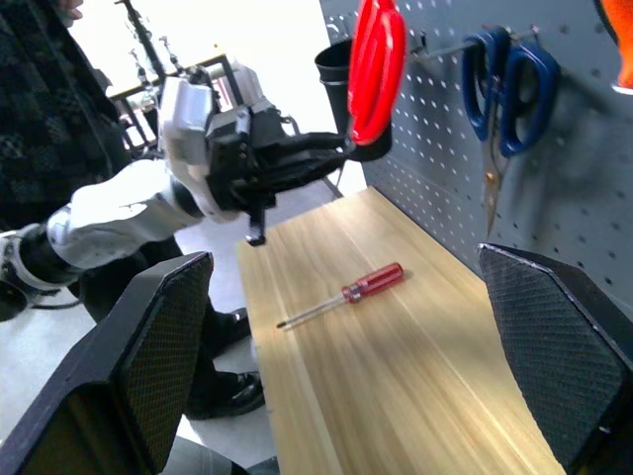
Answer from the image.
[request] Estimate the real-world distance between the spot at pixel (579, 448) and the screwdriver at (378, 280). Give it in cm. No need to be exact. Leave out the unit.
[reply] 44
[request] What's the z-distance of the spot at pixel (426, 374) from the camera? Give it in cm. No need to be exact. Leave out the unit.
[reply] 38
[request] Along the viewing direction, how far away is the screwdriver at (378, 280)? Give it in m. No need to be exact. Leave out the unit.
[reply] 0.51
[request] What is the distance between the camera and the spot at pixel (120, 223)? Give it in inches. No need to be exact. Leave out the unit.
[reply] 13
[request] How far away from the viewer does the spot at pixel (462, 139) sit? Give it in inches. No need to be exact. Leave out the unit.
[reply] 15
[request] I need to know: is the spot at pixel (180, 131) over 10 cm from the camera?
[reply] Yes.
